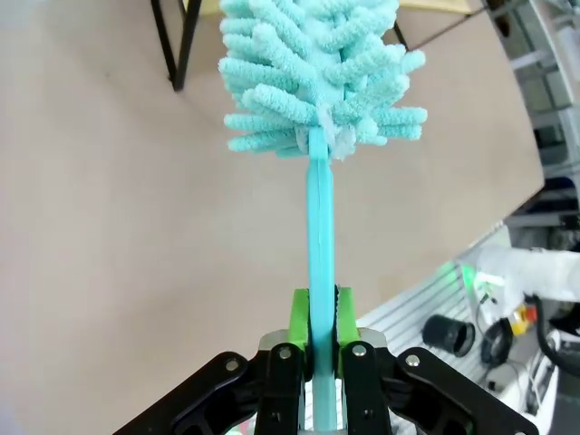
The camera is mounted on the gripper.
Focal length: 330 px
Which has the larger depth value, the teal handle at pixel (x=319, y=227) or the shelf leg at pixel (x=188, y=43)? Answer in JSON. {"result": "shelf leg"}
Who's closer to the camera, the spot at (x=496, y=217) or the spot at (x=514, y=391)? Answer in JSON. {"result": "spot at (x=496, y=217)"}
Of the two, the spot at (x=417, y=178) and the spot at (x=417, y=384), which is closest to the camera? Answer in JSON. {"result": "spot at (x=417, y=384)"}
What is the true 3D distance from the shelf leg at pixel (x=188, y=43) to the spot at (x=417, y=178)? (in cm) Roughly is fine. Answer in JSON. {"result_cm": 40}
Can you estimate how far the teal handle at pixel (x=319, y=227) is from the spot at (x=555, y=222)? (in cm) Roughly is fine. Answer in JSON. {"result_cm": 197}
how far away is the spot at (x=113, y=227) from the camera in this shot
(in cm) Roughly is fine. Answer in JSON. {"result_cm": 35}
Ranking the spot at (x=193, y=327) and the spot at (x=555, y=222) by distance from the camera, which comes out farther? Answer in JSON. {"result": "spot at (x=555, y=222)"}
